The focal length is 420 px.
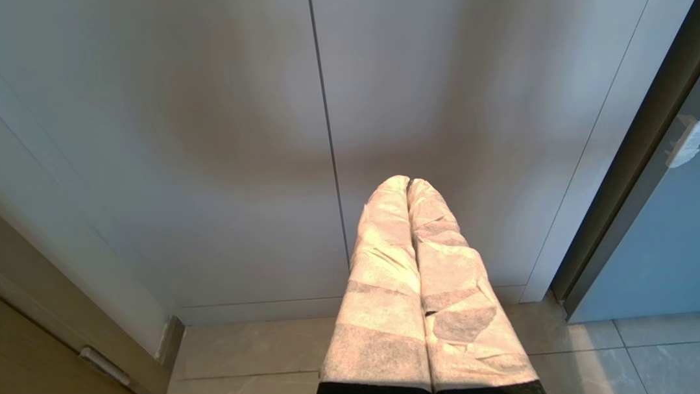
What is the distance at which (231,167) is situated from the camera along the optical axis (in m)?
0.752

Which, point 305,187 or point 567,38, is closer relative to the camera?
point 567,38

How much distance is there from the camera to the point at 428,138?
28.81 inches

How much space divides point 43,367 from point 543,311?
1.118 metres

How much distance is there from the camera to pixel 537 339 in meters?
1.100

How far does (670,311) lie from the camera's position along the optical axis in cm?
108.0

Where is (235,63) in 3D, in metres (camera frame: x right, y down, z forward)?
(-0.161, -0.186, 0.614)

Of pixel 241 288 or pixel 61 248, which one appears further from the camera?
pixel 241 288

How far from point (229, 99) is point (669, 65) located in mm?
698

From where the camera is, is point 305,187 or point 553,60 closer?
point 553,60

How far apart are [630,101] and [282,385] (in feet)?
3.162

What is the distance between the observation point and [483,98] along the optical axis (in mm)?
680

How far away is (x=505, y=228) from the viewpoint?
923mm

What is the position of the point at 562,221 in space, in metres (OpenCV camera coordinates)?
(0.465, 0.054, 0.921)

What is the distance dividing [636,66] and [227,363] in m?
1.083

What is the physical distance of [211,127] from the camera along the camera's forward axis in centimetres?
69.0

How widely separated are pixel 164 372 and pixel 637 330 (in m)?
1.222

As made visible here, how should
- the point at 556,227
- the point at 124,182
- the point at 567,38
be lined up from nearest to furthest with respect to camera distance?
the point at 567,38, the point at 124,182, the point at 556,227

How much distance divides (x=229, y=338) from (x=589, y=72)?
1.017m

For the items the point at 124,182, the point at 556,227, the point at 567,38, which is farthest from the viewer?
the point at 556,227

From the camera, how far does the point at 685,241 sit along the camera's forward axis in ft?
2.791

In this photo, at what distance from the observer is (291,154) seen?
2.424 feet

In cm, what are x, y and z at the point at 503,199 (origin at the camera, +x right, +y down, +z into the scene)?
(30.7, 0.5, 85.5)
